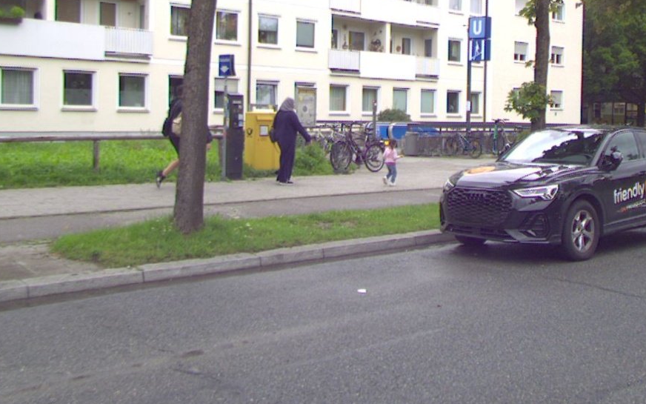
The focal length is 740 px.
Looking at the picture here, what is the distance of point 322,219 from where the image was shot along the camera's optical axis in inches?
423

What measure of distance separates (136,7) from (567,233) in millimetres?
26313

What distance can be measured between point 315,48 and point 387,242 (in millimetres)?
27368

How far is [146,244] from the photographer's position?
804cm

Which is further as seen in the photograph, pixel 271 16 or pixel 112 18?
pixel 271 16

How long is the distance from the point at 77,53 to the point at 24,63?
1.92 m

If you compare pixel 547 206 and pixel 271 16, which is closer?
pixel 547 206

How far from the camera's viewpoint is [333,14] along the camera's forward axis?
36.8 meters

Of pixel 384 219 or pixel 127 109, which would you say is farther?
pixel 127 109

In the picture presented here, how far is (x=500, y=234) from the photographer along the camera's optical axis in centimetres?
841

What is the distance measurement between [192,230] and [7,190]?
5117 mm

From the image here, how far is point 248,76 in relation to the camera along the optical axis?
3317 centimetres

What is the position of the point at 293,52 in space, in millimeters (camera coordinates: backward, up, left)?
(-34640, 6861, 1396)

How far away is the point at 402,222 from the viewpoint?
10.3m

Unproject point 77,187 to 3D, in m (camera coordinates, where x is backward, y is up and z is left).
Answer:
(-12.59, 0.24, 4.10)

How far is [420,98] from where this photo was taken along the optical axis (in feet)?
133

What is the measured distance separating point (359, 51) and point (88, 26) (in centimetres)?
1410

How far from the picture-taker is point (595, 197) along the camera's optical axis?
8682mm

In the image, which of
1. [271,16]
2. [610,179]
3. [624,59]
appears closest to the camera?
[610,179]

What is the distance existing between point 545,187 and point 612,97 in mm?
55399

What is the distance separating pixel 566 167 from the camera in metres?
8.40

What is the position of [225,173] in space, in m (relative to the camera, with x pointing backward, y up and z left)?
(-14.71, 0.56, 1.91)

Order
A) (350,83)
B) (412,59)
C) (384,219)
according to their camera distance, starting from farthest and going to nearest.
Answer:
1. (412,59)
2. (350,83)
3. (384,219)
